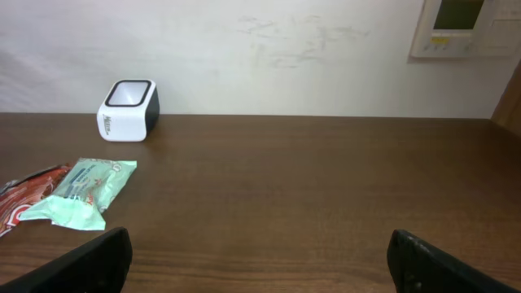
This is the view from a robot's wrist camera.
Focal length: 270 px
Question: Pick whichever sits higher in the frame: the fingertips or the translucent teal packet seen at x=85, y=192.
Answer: the translucent teal packet seen at x=85, y=192

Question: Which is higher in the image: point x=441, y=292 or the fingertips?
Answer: the fingertips

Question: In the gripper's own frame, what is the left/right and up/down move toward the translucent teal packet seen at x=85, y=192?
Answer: left by 20.8 centimetres / down by 11.1 centimetres

